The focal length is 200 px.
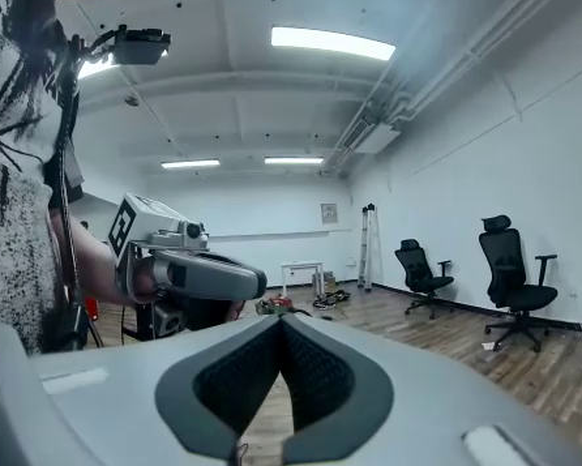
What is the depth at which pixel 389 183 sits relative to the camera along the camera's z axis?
3738mm

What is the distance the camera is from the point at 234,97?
2749mm

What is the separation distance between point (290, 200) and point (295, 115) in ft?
7.491

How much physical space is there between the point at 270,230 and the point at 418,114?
403.7cm

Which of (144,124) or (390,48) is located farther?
(144,124)

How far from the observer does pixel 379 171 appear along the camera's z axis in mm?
4048

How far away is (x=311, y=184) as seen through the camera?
5.330 metres

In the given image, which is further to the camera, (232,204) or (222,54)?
(232,204)

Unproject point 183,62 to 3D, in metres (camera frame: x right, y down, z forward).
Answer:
(-1.508, -2.413, 1.988)

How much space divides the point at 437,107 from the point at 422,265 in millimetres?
2429

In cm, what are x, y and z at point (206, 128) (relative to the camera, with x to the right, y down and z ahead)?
(-167.7, -208.4, 343.9)

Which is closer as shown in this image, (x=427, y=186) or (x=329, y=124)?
(x=427, y=186)

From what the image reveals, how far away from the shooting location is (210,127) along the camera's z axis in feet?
11.239

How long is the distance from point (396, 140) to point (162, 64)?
4.183 metres

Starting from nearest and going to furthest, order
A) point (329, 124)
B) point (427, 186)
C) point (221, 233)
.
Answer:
point (427, 186), point (329, 124), point (221, 233)

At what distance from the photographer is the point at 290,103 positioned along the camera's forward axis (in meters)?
3.014

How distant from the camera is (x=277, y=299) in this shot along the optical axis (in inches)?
96.01

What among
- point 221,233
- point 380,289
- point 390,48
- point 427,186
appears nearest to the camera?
point 390,48

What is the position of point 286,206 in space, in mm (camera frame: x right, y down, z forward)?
(-119, -689, 5159)

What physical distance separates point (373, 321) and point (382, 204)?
2556 millimetres

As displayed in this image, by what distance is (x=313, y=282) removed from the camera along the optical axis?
4730 mm

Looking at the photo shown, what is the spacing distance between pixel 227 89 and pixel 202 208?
3178 mm

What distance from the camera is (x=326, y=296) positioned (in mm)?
3597
